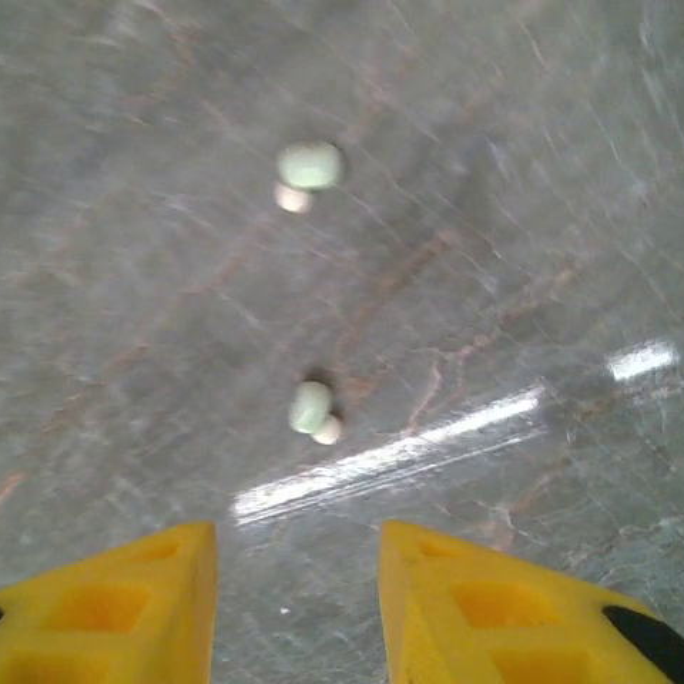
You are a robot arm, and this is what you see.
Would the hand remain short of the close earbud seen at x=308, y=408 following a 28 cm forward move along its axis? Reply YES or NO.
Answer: NO
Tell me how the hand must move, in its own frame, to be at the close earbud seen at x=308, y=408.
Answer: right: 0.4 cm, then down: 4.8 cm, then forward: 11.6 cm
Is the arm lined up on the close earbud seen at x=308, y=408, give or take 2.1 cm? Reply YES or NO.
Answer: NO
